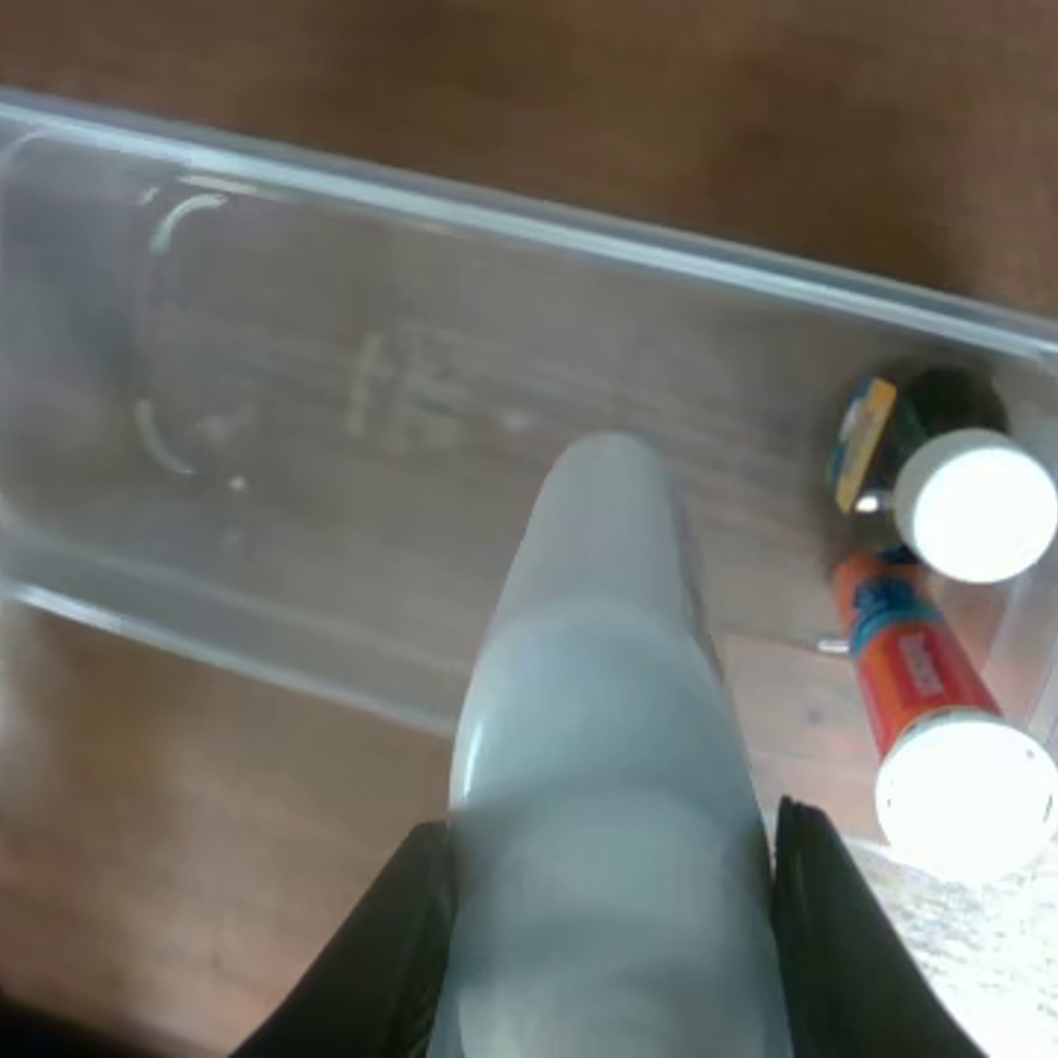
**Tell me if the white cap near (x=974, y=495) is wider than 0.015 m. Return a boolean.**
true

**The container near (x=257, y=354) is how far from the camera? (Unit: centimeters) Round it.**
about 34 cm

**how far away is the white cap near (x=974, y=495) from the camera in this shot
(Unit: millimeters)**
about 194 mm

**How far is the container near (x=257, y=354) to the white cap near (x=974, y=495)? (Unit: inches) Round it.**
about 10 in

